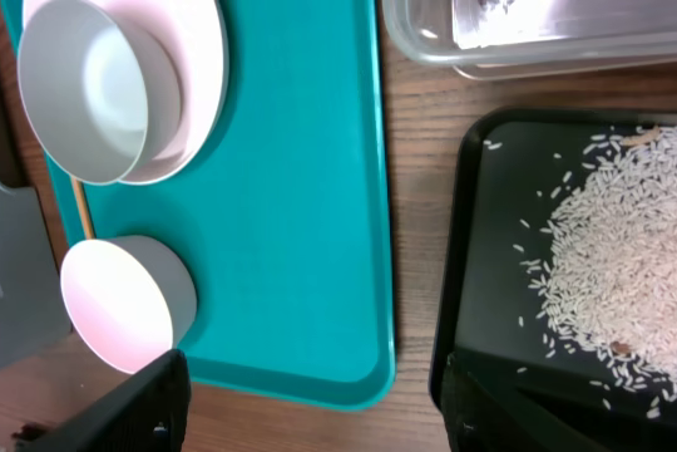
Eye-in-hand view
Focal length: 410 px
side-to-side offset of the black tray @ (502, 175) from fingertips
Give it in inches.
4.2 in right
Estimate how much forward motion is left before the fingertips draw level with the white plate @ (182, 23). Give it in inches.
9.1 in
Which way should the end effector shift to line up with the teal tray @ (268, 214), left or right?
left
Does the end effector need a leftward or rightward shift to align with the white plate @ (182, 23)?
left
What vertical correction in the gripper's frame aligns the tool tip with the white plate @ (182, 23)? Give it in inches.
3.2 in up
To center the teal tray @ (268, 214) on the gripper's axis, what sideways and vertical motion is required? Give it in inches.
1.4 in left, then 1.8 in down
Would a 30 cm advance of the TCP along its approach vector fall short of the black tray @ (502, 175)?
nope
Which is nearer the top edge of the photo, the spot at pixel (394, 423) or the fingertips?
the fingertips
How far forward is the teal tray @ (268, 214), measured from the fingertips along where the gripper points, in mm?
205 mm
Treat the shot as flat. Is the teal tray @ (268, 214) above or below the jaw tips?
above
